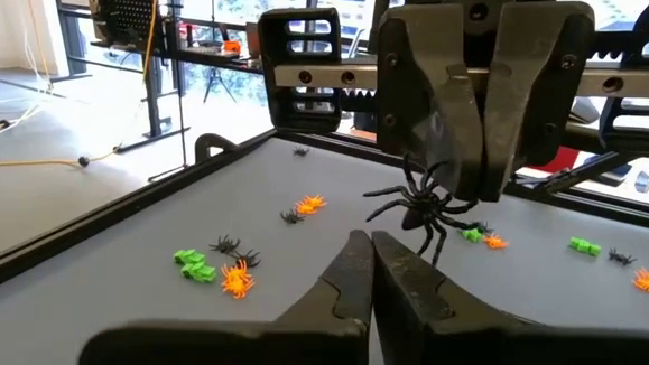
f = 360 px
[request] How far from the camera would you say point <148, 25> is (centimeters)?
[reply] 206.9 cm
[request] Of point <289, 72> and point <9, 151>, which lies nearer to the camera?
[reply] Point <289, 72>
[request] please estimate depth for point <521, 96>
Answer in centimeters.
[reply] 10.4 cm
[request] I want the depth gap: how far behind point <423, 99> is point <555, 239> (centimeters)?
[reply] 36.0 cm
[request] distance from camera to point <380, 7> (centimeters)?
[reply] 105.5 cm
